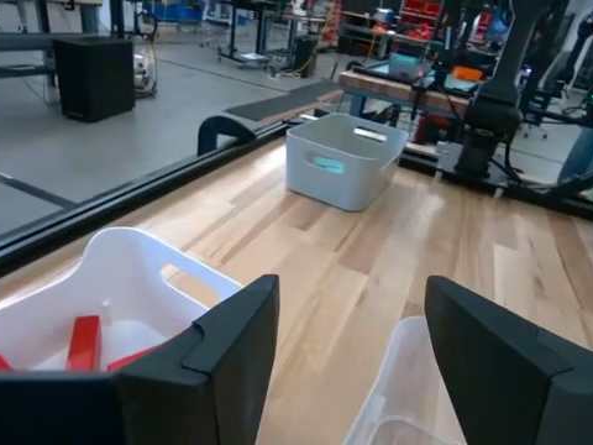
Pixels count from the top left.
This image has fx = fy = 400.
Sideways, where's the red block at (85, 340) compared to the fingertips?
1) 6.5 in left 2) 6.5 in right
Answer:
1) 6.5 in left
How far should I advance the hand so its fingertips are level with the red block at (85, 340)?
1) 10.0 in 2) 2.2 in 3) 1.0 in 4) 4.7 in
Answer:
4) 4.7 in
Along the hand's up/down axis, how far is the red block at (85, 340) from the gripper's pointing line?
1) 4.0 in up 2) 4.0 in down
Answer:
2) 4.0 in down
